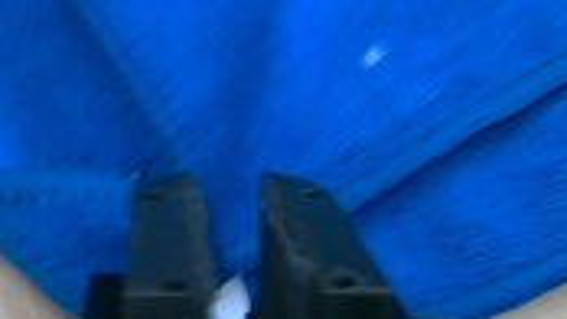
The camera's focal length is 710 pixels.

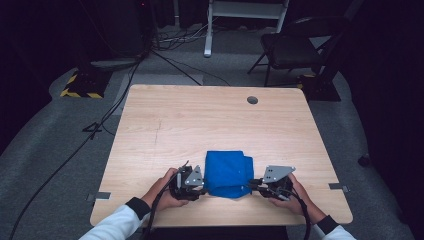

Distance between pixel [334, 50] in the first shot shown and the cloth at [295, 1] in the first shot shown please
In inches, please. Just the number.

0.7

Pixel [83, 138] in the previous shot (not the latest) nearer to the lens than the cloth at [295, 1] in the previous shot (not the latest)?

yes

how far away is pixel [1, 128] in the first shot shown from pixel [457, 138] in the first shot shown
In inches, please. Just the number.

3.2

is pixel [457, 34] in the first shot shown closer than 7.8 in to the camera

yes

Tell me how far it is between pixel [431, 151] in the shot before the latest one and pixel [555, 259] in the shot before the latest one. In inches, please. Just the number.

1.3

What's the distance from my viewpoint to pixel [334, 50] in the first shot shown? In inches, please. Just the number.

5.4

